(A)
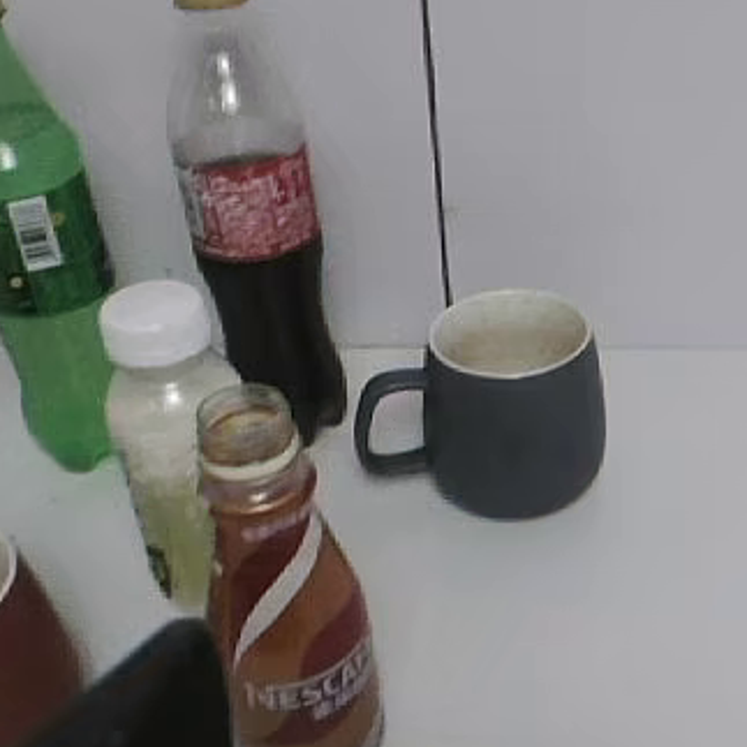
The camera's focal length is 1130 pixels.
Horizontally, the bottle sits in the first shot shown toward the left.
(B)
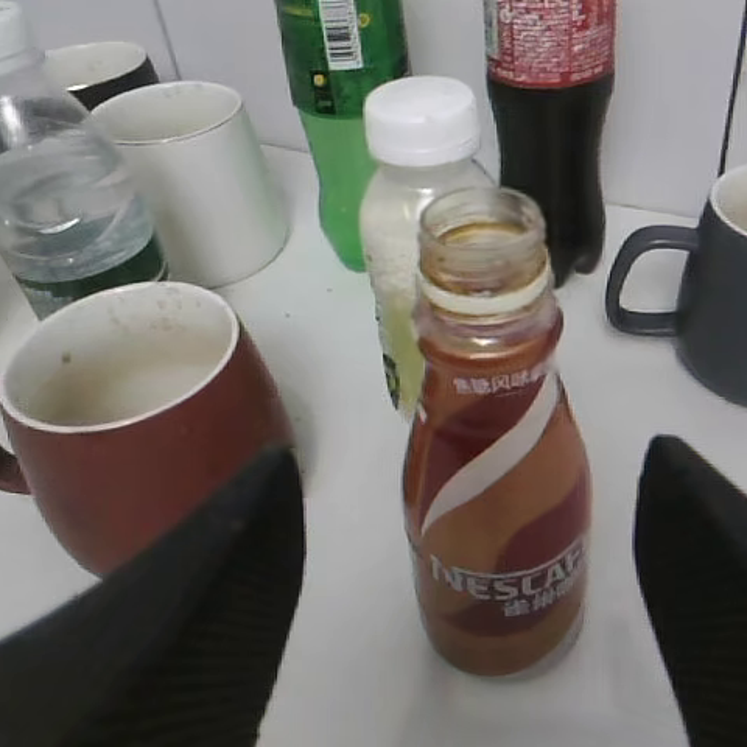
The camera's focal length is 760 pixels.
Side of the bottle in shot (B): right.
